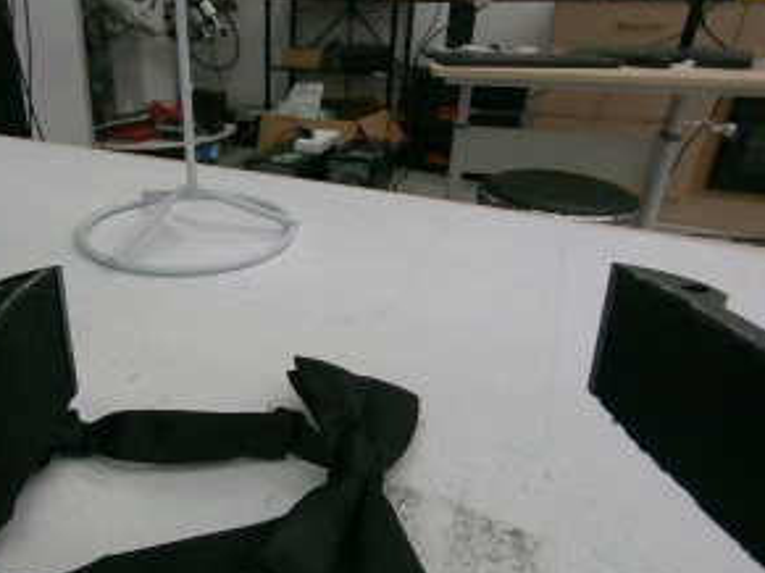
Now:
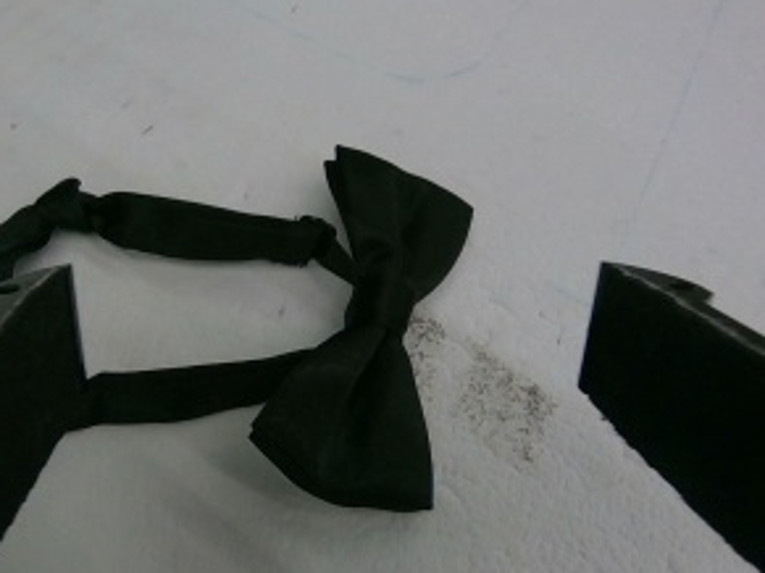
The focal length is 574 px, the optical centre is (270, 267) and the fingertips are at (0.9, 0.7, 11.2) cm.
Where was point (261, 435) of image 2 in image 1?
[266, 567]
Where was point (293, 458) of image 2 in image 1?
out of view
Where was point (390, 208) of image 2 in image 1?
[347, 394]
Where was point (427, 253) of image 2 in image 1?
[386, 427]
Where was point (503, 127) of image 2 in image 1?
[427, 342]
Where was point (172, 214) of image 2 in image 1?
[161, 422]
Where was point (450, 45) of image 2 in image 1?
[371, 296]
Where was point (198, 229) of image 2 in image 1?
[185, 434]
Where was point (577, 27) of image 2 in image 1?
[463, 275]
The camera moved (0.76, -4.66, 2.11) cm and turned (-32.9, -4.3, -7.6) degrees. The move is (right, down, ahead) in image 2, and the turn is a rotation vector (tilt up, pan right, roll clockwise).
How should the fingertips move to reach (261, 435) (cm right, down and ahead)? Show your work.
Same point in image 1: (266, 567)
Lens distortion: small
Corrected for the turn = (266, 567) rotated by (32.9, 4.3, 7.6) degrees = (294, 215)
Disparity in y = 215 − 435 = -220 px
Pixels from centre = 215 − 267 = -52 px
Depth = (focal length × move down − pixels from centre × move ahead) / disparity = (574 × (-4.66) − (-52) × 2.11) / (-220) = (-2674.84 − (-109.72)) / (-220) = -2565.12 / (-220) = 11.7 cm
Right of the camera = (x − centre x) × depth / focal length = (261 − 270) × 11.7 / 574 = -0.2 cm
Down from the camera = (y − centre y) × depth / focal length = (435 − 267) × 11.7 / 574 = 3.4 cm
Offset = (right, down, depth) − fingertips = (-0.2, 3.4, 11.7) − (0.9, 0.7, 11.2) = (-1.1, 2.7, 0.5) cm
Would closing now pinch that exact spot? no
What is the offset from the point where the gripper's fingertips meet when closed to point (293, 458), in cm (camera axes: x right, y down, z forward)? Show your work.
Same point in image 1: out of view, so can't triangulate
Depth by eye ≈ 12.0 cm
Right of the camera = (x − centre x) × depth / focal length = (293 − 270) × 12.0 / 574 = 0.5 cm
Down from the camera = (y − centre y) × depth / focal length = (458 − 267) × 12.0 / 574 = 4.0 cm
Offset = (right, down, depth) − fingertips = (0.5, 4.0, 12.0) − (0.9, 0.7, 11.2) = (-0.4, 3.3, 0.8) cm
Would closing now pinch that exact spot? no
